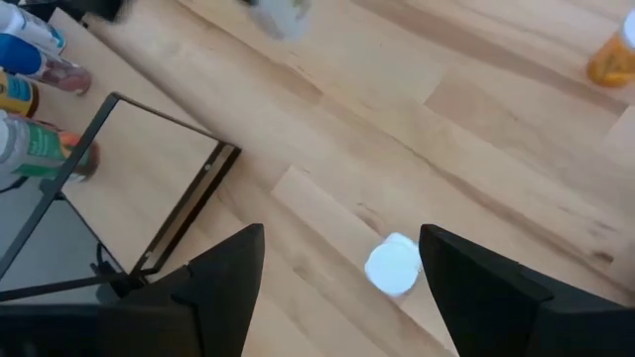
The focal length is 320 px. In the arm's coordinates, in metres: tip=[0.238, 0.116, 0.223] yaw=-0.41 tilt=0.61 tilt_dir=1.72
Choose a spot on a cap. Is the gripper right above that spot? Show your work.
Cap: pixel (393, 264)
Spot straight below the gripper: (400, 233)
Gap right in the picture ≈ -0.004 m
Gap up in the picture ≈ -0.024 m
Picture right, in the arm's axes = (cos(yaw), sin(yaw)) = (cos(-0.41), sin(-0.41)) = (0.917, -0.399)
Picture up, in the arm's axes = (-sin(yaw), cos(yaw)) = (0.399, 0.917)
Move = gap right × picture right + gap up × picture up = -0.004 × (0.917, -0.399) + (-0.024) × (0.399, 0.917) = (-0.013, -0.020) m
Target = tip + move = (0.238, 0.116) + (-0.013, -0.020) = (0.225, 0.096) m
Distance to move = √((-0.013)² + (-0.020)²) = 0.024 m
Lined up (within 0.02 m)? 0.024 ≥ 0.02, so no
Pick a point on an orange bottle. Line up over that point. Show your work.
Orange bottle: pixel (611, 63)
Spot straight below the gripper: (400, 233)
Gap right in the picture ≈ 0.177 m
Gap up in the picture ≈ 0.144 m
Picture right, in the arm's axes = (cos(yaw), sin(yaw)) = (cos(-0.41), sin(-0.41)) = (0.917, -0.399)
Picture up, in the arm's axes = (-sin(yaw), cos(yaw)) = (0.399, 0.917)
Move = gap right × picture right + gap up × picture up = 0.177 × (0.917, -0.399) + 0.144 × (0.399, 0.917) = (0.220, 0.061) m
Target = tip + move = (0.238, 0.116) + (0.220, 0.061) = (0.458, 0.177) m
Distance to move = √(0.220² + 0.061²) = 0.228 m
Lined up already (within 0.02 m)? 0.228 ≥ 0.02, so no
